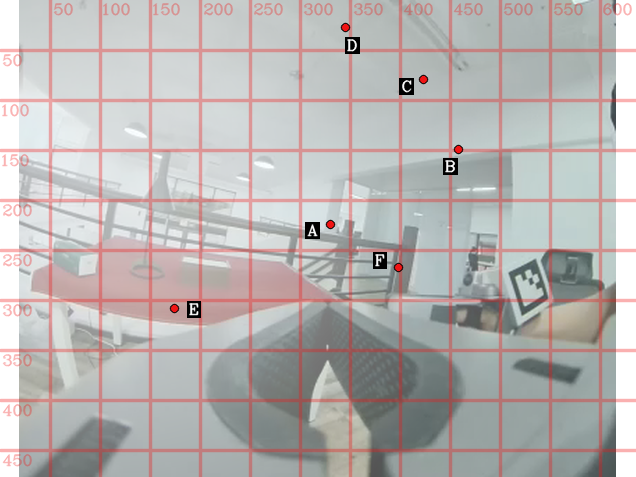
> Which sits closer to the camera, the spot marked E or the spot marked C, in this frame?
spot marked E
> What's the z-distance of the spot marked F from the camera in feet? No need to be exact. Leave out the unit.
9
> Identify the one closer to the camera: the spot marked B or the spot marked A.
spot marked B
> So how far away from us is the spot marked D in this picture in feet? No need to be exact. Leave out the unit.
6
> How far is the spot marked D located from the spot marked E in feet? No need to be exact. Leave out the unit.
11
